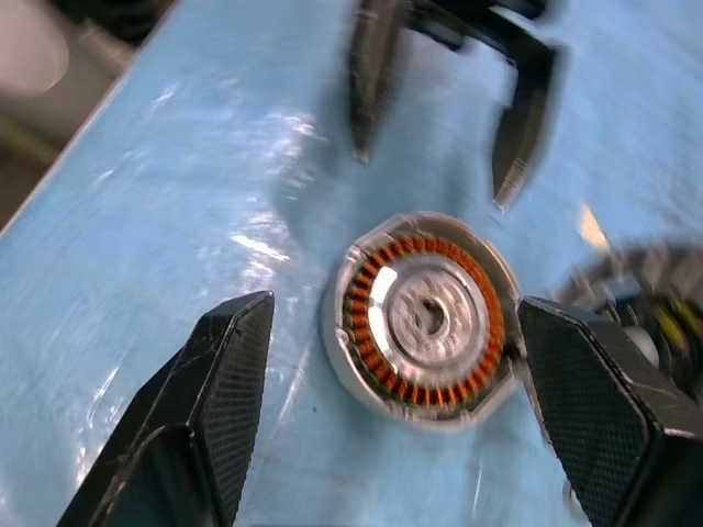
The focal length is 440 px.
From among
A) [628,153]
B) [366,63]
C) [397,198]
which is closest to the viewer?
[366,63]

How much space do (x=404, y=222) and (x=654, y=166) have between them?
257 millimetres

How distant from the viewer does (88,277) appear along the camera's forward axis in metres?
0.173

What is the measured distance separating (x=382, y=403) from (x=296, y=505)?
0.055m

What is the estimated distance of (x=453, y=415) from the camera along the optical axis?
180 mm

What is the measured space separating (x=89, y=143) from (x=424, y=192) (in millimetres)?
166

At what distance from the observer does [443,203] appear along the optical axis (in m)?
0.247

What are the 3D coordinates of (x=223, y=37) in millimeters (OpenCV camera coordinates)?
(-64, -119, 224)

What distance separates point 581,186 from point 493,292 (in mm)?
149

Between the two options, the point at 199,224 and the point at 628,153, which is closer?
the point at 199,224

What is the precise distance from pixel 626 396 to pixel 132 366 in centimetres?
16.6

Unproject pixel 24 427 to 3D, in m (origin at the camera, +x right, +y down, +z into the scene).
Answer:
(-0.116, 0.058, 0.155)

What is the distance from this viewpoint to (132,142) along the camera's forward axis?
0.632 ft

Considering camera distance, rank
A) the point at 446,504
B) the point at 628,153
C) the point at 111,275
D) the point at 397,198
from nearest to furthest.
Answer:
the point at 111,275
the point at 446,504
the point at 397,198
the point at 628,153

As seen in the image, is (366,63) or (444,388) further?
(444,388)

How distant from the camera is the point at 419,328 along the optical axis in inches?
7.43

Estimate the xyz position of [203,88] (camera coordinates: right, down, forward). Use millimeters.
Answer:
(-70, -87, 212)

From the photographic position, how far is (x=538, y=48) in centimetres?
17.8

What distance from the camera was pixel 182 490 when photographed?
0.205 ft

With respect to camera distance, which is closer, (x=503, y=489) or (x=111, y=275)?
(x=111, y=275)

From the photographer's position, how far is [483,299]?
0.655ft

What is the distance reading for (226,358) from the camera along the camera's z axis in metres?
0.073
